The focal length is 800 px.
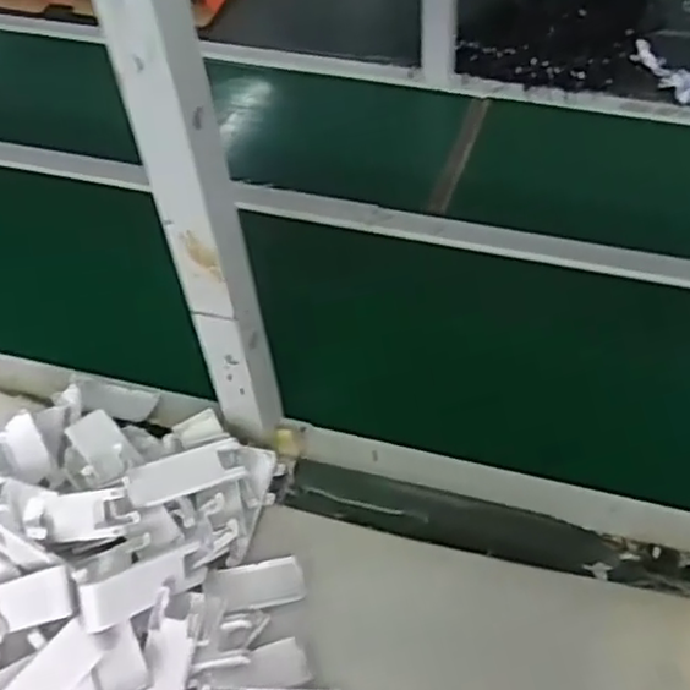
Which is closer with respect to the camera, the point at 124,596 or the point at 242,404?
the point at 124,596

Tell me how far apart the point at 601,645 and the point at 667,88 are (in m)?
0.87

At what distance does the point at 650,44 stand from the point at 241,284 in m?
0.89

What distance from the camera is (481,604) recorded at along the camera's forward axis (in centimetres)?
65.6

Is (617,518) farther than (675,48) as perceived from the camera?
No

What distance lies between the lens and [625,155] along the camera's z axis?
3.704ft

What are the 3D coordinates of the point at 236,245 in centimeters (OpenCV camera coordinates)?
(-8.3, -7.9, 62.8)

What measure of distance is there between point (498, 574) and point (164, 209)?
0.40m

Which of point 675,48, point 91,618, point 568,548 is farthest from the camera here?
point 675,48

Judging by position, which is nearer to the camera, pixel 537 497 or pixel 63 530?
pixel 63 530

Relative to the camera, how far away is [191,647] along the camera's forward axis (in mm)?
646

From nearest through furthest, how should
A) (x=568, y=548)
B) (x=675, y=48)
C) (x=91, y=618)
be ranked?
(x=91, y=618) < (x=568, y=548) < (x=675, y=48)

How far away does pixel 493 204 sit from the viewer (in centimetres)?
121.2

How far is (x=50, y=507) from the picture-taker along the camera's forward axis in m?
0.69

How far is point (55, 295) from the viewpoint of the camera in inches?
34.33

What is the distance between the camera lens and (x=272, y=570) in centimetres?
70.1

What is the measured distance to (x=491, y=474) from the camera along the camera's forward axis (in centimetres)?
77.4

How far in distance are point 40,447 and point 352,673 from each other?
349mm

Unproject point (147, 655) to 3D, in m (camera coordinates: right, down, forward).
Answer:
(-0.148, 0.233, 0.641)

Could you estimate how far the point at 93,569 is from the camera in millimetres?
686

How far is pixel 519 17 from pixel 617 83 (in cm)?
19.9

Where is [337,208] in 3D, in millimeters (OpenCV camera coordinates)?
(-9, -174, 1003)

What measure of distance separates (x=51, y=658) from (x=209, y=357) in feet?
0.84
